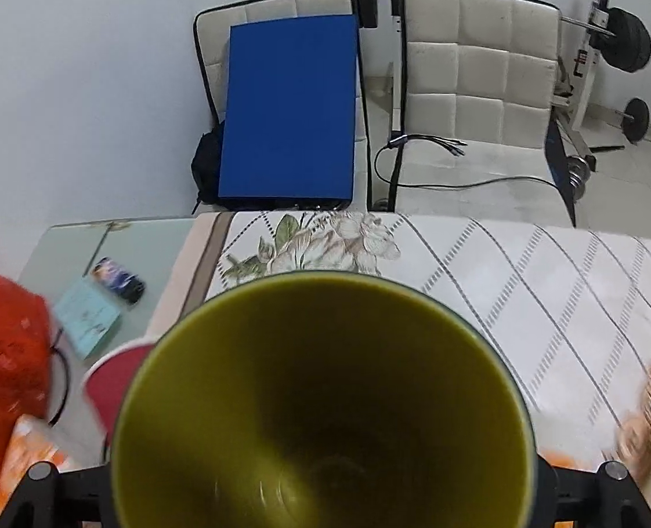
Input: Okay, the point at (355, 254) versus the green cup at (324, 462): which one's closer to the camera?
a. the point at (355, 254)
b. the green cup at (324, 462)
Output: b
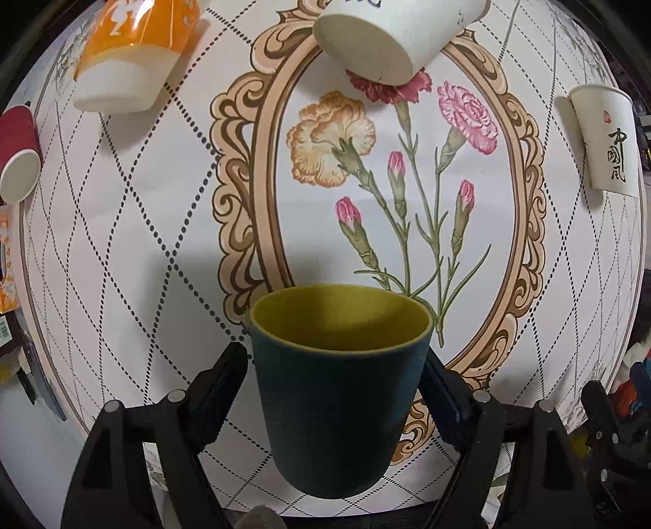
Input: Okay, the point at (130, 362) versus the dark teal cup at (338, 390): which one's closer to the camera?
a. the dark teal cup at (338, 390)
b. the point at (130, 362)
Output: a
